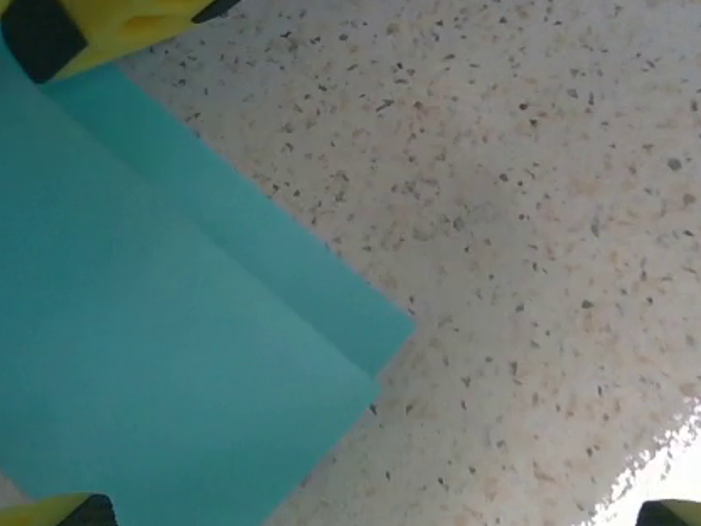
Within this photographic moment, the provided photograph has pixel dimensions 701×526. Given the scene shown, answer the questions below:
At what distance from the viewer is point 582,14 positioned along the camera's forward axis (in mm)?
186

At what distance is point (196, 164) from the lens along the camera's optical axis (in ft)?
0.58

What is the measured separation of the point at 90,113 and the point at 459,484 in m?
0.14

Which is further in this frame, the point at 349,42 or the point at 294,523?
the point at 349,42

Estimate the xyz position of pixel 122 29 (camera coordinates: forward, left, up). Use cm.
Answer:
(12.9, 4.4, 4.5)

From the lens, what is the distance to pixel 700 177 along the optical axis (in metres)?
0.18

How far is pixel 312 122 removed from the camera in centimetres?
18.0

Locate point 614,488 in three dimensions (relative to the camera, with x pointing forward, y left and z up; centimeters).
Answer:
(16.4, -6.8, -5.8)

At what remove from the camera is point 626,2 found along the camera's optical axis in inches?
7.34

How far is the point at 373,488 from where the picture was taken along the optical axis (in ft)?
0.54

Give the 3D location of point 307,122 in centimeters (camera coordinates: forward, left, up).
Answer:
(18.0, 1.2, 3.8)

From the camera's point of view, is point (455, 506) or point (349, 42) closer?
point (455, 506)

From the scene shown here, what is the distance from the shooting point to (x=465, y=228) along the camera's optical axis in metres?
0.17

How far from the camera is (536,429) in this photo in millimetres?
167

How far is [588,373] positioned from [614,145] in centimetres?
6.3

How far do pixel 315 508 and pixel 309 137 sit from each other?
0.10 meters

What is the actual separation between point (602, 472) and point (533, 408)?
0.02 metres

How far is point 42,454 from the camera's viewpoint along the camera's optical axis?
15.9 centimetres

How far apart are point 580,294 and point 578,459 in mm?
43

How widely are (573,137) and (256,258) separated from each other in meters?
0.09
